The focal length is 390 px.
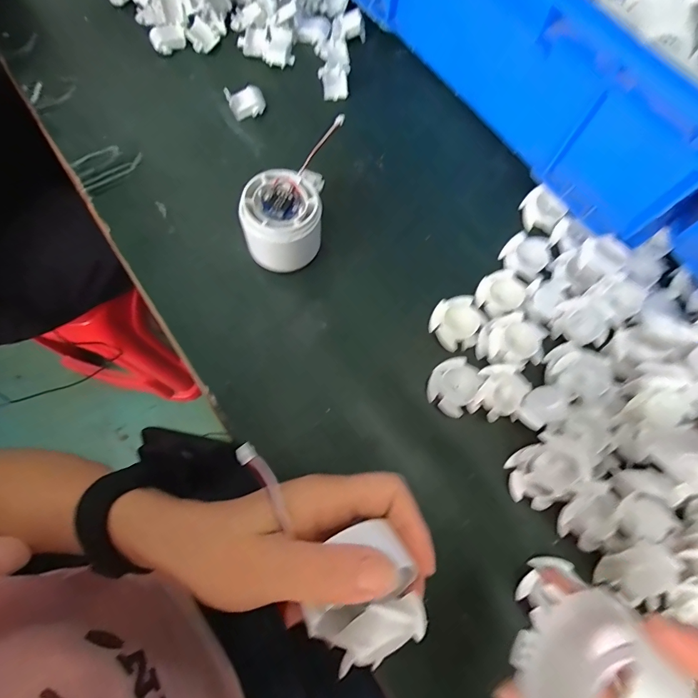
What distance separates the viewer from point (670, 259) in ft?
1.087

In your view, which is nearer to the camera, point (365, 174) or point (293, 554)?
point (293, 554)

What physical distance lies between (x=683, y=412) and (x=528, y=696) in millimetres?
208

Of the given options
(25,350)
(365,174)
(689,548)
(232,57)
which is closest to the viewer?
(689,548)

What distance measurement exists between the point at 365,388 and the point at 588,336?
0.176m

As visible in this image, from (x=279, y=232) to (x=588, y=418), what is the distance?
0.830 ft

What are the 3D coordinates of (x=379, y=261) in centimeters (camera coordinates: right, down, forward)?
(2.5, -7.2, 32.2)

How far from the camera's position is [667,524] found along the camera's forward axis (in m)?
0.254

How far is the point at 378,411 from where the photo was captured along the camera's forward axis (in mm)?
315

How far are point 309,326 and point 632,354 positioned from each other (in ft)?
0.785

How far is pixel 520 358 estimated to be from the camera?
29.2 cm

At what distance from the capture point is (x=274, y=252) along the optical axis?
0.287 meters

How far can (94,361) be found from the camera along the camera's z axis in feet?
2.790

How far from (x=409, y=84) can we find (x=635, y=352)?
315 mm

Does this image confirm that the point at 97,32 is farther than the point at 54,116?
Yes

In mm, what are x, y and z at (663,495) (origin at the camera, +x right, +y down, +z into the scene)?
(196, 91, 247)

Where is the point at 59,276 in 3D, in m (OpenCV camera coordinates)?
(-0.361, -0.090, 0.482)

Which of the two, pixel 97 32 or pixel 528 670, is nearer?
pixel 528 670

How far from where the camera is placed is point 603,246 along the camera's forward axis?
0.309m

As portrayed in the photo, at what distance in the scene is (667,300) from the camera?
31.8cm

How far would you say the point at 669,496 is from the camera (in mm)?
247

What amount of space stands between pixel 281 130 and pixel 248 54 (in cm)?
8.6

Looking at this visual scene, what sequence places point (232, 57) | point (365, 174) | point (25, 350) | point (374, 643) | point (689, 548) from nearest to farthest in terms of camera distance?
point (374, 643)
point (689, 548)
point (365, 174)
point (232, 57)
point (25, 350)
